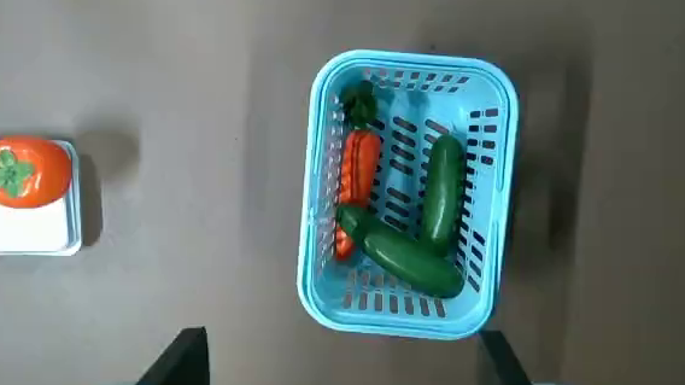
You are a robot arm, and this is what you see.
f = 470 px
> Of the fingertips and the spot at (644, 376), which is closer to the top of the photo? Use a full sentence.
The fingertips are closer to the top edge than the spot at (644, 376).
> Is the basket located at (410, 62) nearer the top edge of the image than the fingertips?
Yes.
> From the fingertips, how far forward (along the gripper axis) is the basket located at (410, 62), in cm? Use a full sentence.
Along the gripper's pointing direction, the basket located at (410, 62) lies ahead of the fingertips by 30.3 cm.
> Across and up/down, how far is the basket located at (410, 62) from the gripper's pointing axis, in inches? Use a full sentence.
The gripper should go 1.7 in to the right and 4.9 in up.
